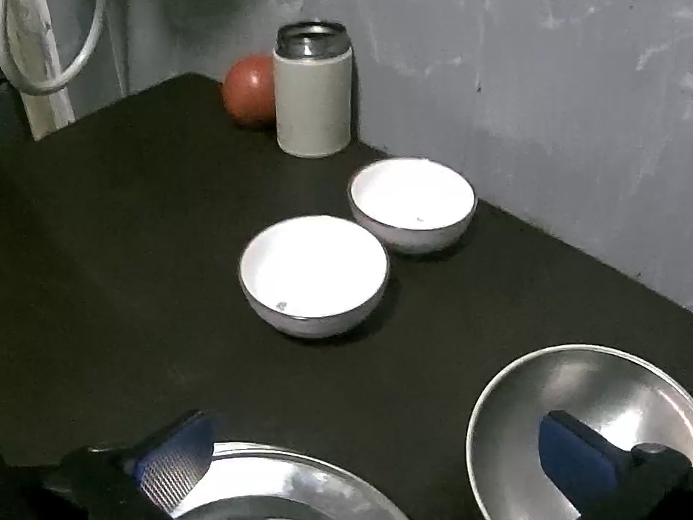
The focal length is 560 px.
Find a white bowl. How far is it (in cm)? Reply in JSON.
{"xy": [310, 274], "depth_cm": 33.8}
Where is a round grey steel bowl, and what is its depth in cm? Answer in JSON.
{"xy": [606, 388], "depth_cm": 26.5}
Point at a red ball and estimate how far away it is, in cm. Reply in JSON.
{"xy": [249, 90], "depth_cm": 46.0}
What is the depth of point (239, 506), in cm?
23.0
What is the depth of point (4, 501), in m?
0.073
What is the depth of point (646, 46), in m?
0.285
